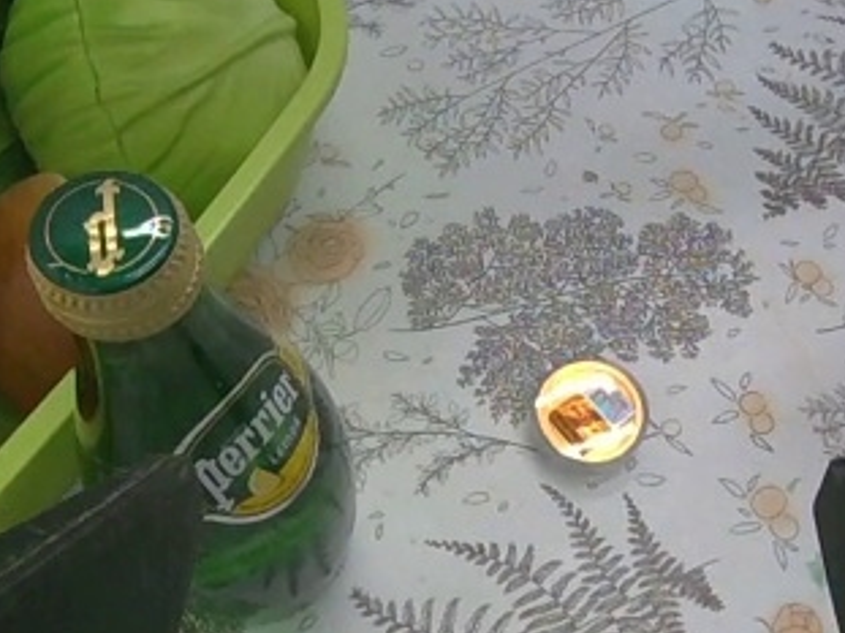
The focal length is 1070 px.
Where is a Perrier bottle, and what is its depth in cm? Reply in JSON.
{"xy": [180, 373], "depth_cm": 20.8}
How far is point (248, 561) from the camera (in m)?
0.26
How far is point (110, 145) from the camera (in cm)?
31.8
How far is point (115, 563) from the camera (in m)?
0.12
